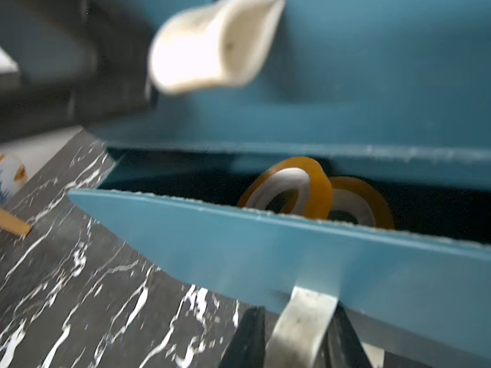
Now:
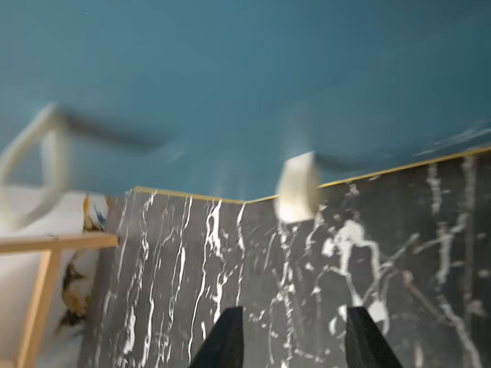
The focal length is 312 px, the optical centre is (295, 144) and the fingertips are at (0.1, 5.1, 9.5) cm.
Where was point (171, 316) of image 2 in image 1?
[97, 357]
